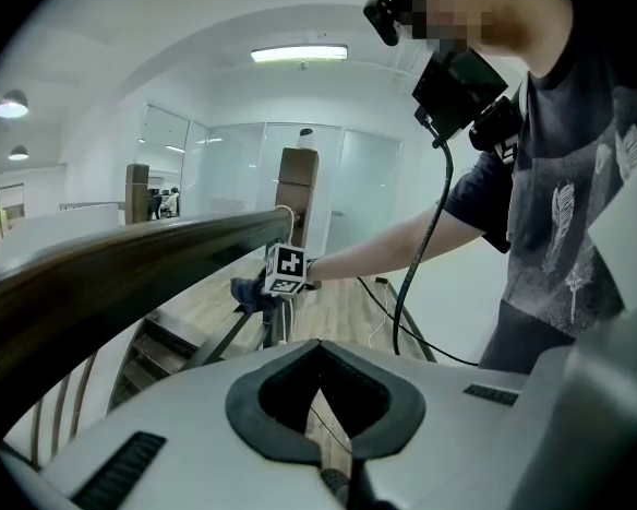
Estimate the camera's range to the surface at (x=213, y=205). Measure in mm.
2562 millimeters.
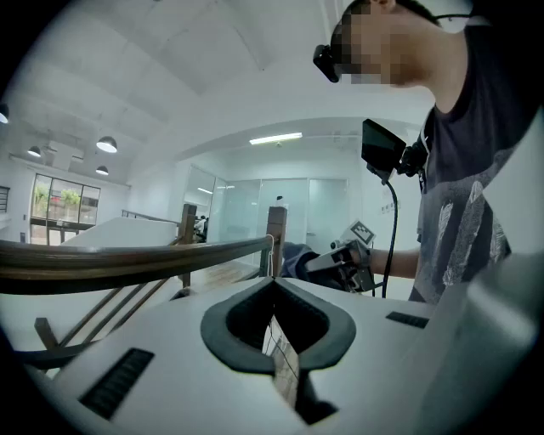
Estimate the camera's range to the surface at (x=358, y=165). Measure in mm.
2455 millimeters.
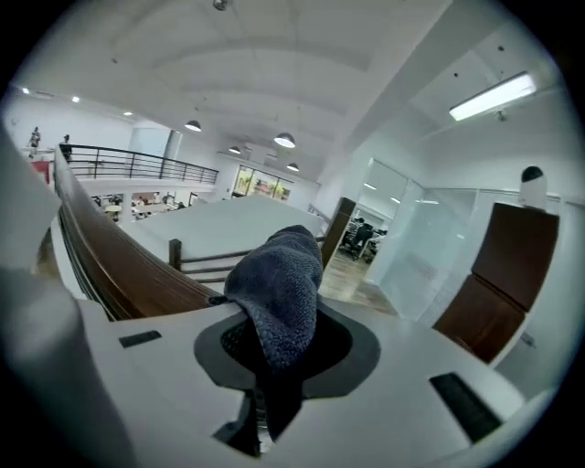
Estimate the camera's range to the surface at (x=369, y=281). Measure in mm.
2522 millimeters.
